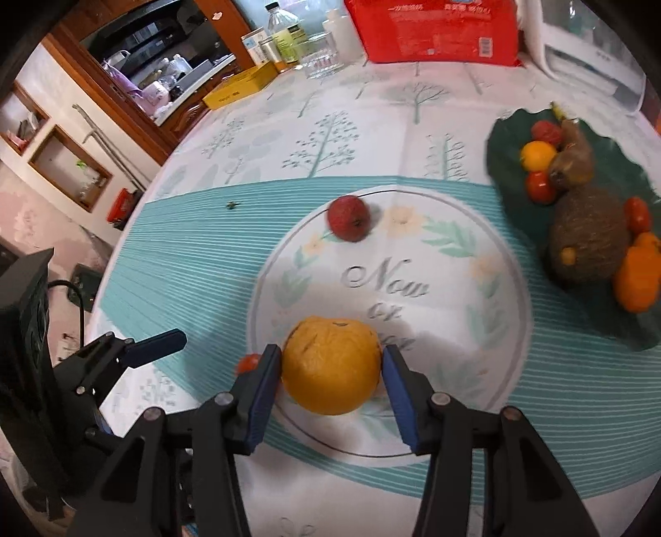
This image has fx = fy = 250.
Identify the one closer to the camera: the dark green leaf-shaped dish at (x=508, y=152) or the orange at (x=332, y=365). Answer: Comparing the dark green leaf-shaped dish at (x=508, y=152) with the orange at (x=332, y=365), the nearer to the camera is the orange.
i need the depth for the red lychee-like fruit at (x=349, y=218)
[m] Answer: The distance from the camera to the red lychee-like fruit at (x=349, y=218) is 0.167 m.
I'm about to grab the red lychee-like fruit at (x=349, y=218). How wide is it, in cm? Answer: The width of the red lychee-like fruit at (x=349, y=218) is 3.2 cm.
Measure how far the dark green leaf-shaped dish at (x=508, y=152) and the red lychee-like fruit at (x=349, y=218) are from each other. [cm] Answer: The estimated distance from the red lychee-like fruit at (x=349, y=218) to the dark green leaf-shaped dish at (x=508, y=152) is 14.8 cm.
